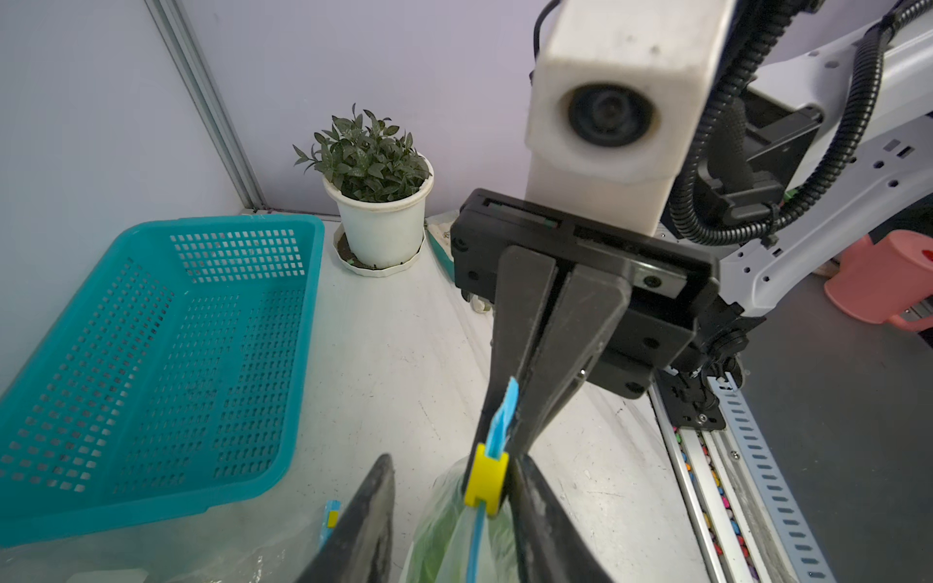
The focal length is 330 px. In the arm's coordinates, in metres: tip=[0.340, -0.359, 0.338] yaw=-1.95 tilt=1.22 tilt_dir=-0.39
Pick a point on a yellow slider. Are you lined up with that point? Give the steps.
Yellow slider: pixel (486, 480)
Going straight down, the gripper lands at: (460, 472)
Error right in the image ≈ 0.007 m
Error up in the image ≈ -0.002 m
Image right, in the arm's axes = (cos(yaw), sin(yaw)) = (cos(-1.95), sin(-1.95)) = (-0.370, -0.929)
Image up, in the arm's axes = (-sin(yaw), cos(yaw)) = (0.929, -0.370)
Move = error right · image right + error up · image up = 0.007 · (-0.370, -0.929) + (-0.002) · (0.929, -0.370) = (-0.004, -0.006) m
Target = tip + move = (0.340, -0.359) + (-0.004, -0.006) = (0.336, -0.365) m
Distance to move = √((-0.004)² + (-0.006)²) = 0.007 m
Lined up (within 0.02 m)? 0.007 < 0.02, so yes
